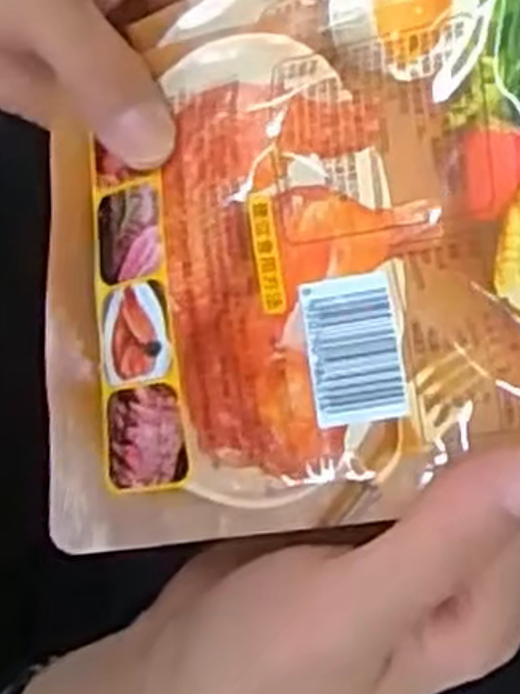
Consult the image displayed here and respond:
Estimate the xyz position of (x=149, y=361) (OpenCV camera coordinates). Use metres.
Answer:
(-0.026, 0.003, 0.269)

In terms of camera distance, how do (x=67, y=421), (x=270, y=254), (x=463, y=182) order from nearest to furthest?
1. (x=463, y=182)
2. (x=270, y=254)
3. (x=67, y=421)

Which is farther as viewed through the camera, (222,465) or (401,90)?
(222,465)

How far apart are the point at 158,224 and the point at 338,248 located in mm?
49

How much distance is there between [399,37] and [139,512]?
0.129 metres

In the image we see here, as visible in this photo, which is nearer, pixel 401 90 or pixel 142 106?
pixel 401 90

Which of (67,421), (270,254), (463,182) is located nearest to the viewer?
(463,182)

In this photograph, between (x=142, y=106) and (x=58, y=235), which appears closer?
(x=142, y=106)

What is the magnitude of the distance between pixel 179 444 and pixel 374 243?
0.068 metres

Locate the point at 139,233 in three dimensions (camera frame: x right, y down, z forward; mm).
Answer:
(-30, -28, 270)

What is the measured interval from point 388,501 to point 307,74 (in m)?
0.100

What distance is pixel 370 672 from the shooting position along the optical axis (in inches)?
9.45

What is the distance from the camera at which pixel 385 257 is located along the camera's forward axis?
24.1 centimetres

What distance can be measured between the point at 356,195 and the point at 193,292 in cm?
4.7

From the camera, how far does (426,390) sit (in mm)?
241

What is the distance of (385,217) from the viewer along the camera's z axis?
0.238 meters

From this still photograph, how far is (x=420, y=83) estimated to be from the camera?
0.235 meters

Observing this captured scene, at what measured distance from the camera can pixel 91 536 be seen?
276mm

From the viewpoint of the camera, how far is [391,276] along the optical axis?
242 mm

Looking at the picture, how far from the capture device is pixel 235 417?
0.259 m

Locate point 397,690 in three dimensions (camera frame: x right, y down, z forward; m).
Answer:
(0.031, 0.073, 0.247)

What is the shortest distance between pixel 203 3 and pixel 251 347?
95 mm

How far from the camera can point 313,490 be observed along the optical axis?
0.826ft
